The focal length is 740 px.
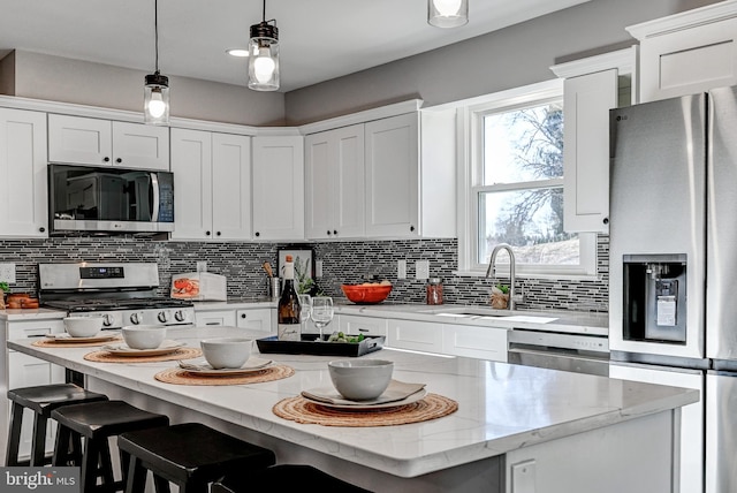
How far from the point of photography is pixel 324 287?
6.00 m

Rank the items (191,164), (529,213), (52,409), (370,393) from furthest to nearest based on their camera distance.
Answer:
(191,164)
(529,213)
(52,409)
(370,393)

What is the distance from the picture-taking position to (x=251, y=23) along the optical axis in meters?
4.33

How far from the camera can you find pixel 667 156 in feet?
9.82

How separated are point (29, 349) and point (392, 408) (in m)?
1.73

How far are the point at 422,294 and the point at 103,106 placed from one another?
259 centimetres

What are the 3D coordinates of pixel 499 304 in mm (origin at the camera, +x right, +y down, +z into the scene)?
(789, 351, 4453)

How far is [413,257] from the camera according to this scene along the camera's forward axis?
5.25m

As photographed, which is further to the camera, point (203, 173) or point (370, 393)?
point (203, 173)

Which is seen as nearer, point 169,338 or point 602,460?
point 602,460

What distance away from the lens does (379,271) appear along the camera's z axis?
5520 mm

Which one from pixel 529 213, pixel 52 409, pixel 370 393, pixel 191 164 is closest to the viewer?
pixel 370 393

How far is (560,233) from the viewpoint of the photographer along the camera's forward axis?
14.4 ft

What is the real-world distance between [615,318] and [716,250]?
1.70 feet

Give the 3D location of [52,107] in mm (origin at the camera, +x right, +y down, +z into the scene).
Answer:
(-2034, -893, 4750)

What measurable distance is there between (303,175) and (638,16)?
284 cm

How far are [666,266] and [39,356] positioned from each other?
244cm

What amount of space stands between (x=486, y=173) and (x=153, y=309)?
2348 mm

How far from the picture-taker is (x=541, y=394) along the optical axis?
180 cm

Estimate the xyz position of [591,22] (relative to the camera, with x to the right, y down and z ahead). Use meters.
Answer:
(1.19, -1.19, 3.94)

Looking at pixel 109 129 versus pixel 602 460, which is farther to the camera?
pixel 109 129

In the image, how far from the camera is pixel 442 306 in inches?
189

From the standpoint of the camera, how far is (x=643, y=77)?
329 cm
